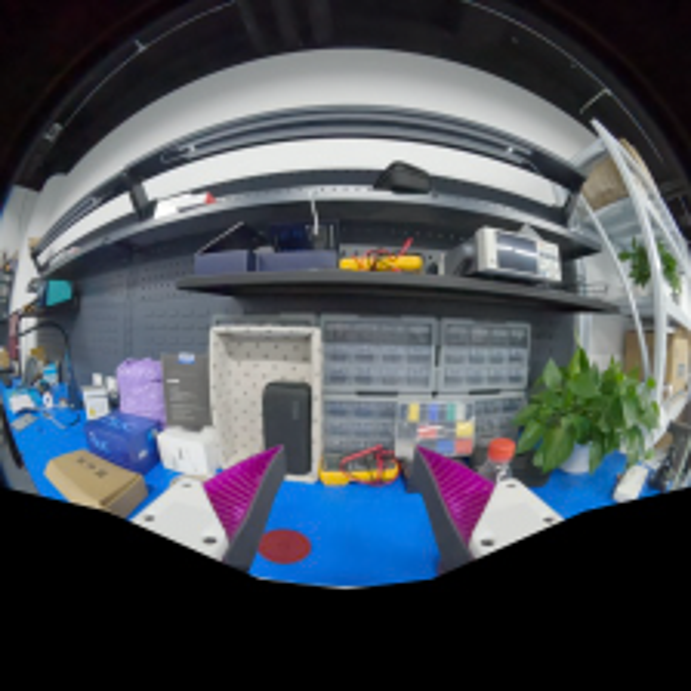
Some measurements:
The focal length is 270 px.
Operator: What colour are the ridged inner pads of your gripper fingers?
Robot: The ridged pads are magenta.
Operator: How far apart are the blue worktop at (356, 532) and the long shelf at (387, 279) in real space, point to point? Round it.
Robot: About 46 centimetres.
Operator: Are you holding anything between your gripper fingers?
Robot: No, my gripper fingers are open and empty.
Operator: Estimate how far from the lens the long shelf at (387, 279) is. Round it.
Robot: About 48 centimetres.
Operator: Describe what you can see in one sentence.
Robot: My two gripper fingers are above a workbench crowded with boxes, drawer organisers, a leafy potted plant and electronic equipment, with shelves on the wall behind.
